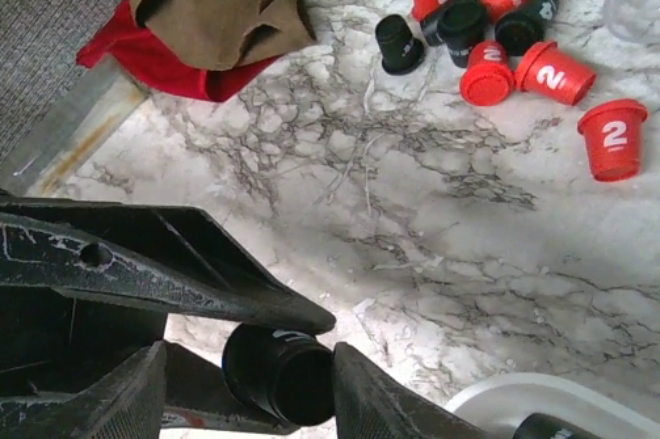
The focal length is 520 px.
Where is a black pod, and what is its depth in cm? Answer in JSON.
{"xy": [403, 51], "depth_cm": 42.0}
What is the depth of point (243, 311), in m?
0.164
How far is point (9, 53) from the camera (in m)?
0.645
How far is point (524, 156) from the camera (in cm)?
36.0
